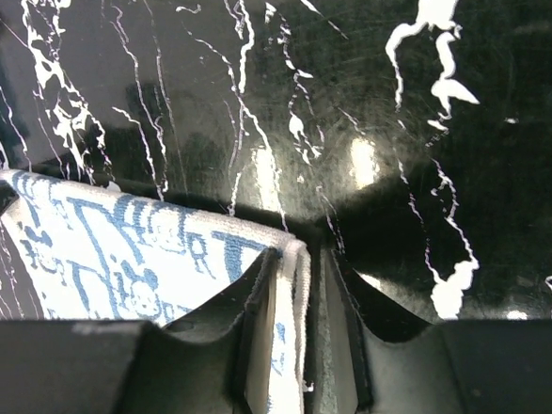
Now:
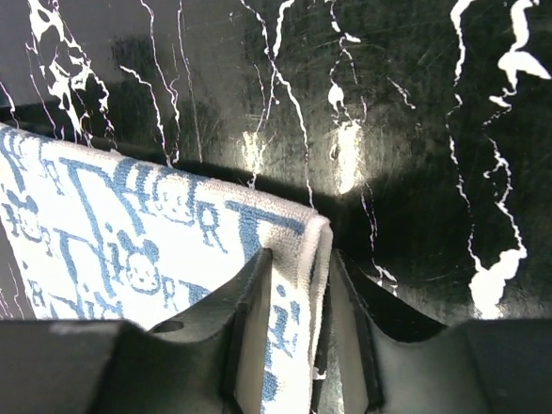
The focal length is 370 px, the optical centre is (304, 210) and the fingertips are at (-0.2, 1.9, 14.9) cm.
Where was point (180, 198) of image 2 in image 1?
[171, 230]
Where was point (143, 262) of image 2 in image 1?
[145, 290]
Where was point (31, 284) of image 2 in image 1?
[50, 312]
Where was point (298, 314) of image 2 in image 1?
[284, 334]
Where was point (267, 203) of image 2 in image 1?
[248, 231]
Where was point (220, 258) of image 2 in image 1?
[210, 283]
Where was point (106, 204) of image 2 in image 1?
[109, 237]
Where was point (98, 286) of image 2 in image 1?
[107, 313]
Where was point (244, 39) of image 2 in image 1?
[214, 79]
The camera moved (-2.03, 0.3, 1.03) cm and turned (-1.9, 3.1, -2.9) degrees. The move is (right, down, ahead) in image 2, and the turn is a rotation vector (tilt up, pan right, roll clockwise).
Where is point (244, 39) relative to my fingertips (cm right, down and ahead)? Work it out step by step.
Same point in image 1: (214, 79)
Lens distortion: small
Without the rotation = (214, 79) rotated by (1.9, -3.1, 2.9) degrees = (198, 58)
Disparity in x = 198 - 244 = -46 px
Pixels from centre = 198 - 304 = -106 px
Depth = (focal length * move right - pixels from centre * move ahead) / disparity = (370 * (-2.03) - (-106) * 1.03) / (-46) = (-751.1 - (-109.18)) / (-46) = -641.92 / (-46) = 14.0 cm
Right of the camera = (x - centre x) * depth / focal length = (244 - 304) * 14.0 / 370 = -2.3 cm
Down from the camera = (y - centre y) * depth / focal length = (39 - 210) * 14.0 / 370 = -6.5 cm
From the fingertips = (right, down, depth) - fingertips = (-2.3, -6.5, 14.0) - (-0.2, 1.9, 14.9) = (-2.1, -8.4, -0.9) cm
If I closed now, would that point be between the fingertips? no
